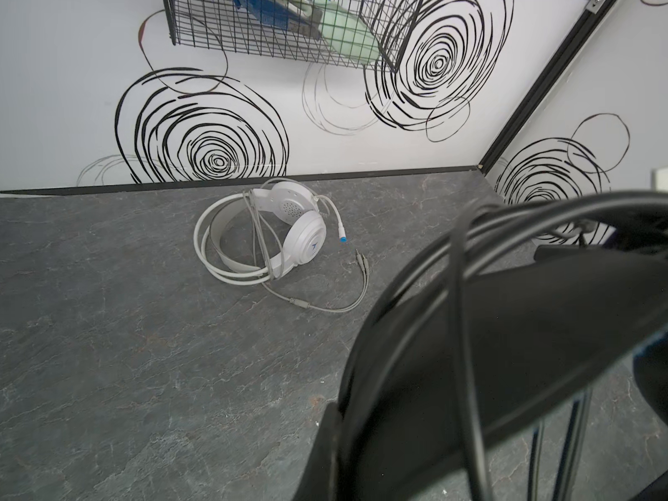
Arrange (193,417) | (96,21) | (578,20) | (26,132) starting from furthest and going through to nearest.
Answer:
(578,20)
(26,132)
(96,21)
(193,417)

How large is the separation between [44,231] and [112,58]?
0.927 feet

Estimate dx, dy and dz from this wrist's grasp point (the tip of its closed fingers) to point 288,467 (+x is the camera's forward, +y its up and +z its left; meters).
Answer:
(0.272, -0.213, 0.063)

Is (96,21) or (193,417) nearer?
(193,417)

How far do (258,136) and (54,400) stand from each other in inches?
19.87

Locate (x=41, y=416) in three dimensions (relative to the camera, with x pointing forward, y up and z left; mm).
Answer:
(356, -188, 355)

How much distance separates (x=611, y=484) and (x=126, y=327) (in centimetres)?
78.3

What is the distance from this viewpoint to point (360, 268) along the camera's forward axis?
555 millimetres

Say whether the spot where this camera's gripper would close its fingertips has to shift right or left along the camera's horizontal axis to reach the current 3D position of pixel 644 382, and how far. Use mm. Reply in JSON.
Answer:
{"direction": "right", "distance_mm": 110}

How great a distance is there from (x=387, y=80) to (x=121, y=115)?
19.62 inches

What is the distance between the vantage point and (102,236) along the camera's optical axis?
498 millimetres

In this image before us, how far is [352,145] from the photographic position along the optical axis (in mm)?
683

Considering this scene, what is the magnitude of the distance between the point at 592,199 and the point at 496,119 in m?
0.831

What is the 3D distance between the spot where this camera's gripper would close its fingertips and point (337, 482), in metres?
0.029

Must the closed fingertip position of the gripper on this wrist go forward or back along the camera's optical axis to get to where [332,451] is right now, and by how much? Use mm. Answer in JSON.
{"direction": "back", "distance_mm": 22}

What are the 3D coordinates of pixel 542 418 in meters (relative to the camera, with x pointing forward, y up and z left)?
(0.051, -0.030, -0.041)

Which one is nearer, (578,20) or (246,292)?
(246,292)

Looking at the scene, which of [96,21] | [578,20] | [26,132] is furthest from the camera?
[578,20]

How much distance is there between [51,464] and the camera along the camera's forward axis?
0.334m

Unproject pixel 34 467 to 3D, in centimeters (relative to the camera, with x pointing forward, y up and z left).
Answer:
(33.0, -22.9, 33.7)

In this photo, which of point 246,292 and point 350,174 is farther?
point 350,174

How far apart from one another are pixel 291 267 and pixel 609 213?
454 mm

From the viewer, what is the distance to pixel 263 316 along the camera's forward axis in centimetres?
47.0

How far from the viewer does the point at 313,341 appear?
1.509 ft

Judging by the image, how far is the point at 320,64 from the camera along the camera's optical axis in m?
0.529

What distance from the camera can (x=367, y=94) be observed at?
594mm

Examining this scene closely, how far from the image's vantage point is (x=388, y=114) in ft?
2.112
